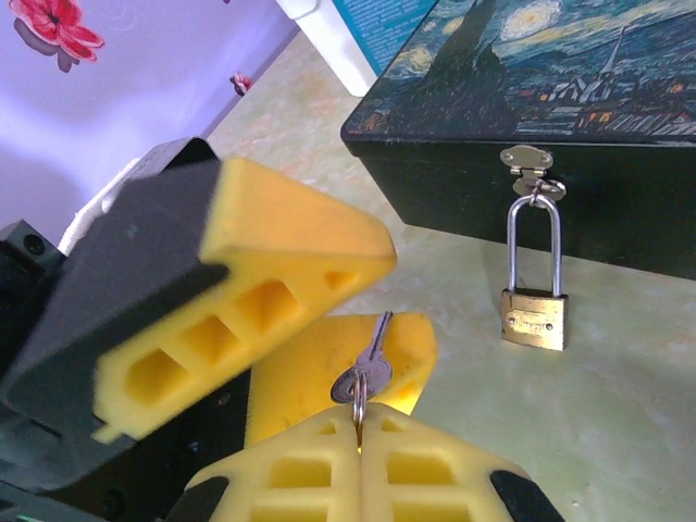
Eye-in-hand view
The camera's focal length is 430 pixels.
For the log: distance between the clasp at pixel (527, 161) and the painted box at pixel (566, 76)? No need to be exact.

approx. 4 cm

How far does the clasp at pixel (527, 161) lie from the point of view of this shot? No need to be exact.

approx. 18 cm

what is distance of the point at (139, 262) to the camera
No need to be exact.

approx. 7 cm

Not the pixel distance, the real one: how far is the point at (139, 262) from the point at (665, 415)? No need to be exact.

approx. 20 cm

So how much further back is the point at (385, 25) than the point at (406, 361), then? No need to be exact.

approx. 26 cm

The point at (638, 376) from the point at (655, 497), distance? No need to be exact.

approx. 5 cm

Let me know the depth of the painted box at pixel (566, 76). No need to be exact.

approx. 18 cm

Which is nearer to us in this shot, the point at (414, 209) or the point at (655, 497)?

the point at (655, 497)

